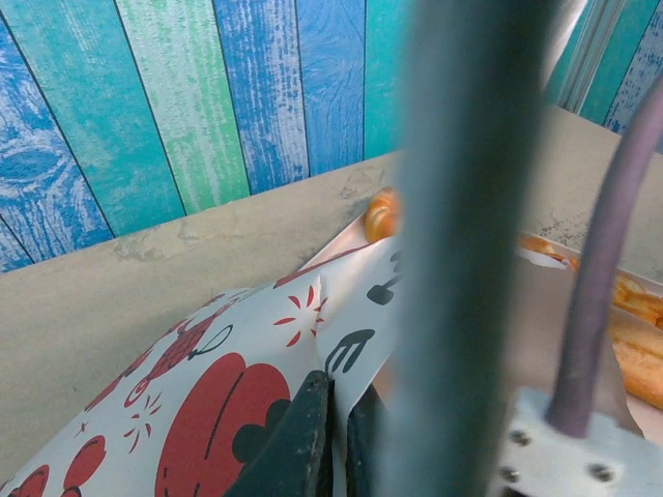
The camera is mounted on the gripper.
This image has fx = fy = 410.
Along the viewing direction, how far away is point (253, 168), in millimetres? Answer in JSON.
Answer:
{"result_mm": 567}
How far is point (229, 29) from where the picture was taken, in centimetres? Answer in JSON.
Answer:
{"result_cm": 45.2}
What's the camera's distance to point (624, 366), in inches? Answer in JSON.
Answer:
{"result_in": 12.9}
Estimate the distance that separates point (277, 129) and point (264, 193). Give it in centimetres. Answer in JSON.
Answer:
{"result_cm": 8.9}
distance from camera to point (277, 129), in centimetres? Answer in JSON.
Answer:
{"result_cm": 55.1}
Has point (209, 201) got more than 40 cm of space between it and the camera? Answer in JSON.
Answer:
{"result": true}
